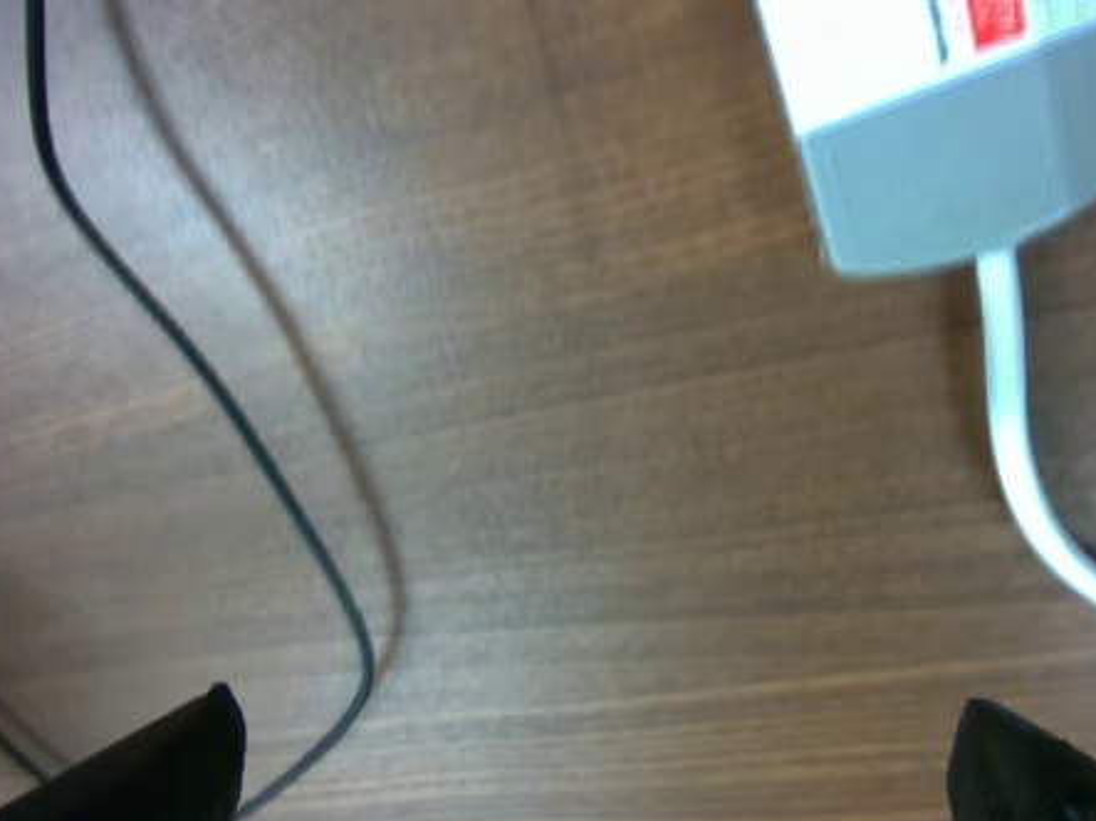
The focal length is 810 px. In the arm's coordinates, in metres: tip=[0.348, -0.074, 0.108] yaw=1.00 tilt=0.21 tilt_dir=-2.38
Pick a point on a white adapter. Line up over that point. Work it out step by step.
White adapter: at (980, 110)
Where the gripper would land: (694, 409)
Offset right in the image: about 0.051 m
Offset up in the image: about 0.071 m
Image right, in the arm's axes = (cos(yaw), sin(yaw)) = (cos(1.00), sin(1.00)) = (0.540, 0.841)
Image up, in the arm's axes = (-sin(yaw), cos(yaw)) = (-0.841, 0.540)
Move = offset right * image right + offset up * image up = 0.051 * (0.540, 0.841) + 0.071 * (-0.841, 0.540) = (-0.032, 0.081) m
New position = tip + move = (0.348, -0.074) + (-0.032, 0.081) = (0.316, 0.007) m
Distance to move = sqrt((-0.032)^2 + 0.081^2) = 0.087 m
Already lined up (within 0.02 m)? 0.087 >= 0.02, so no
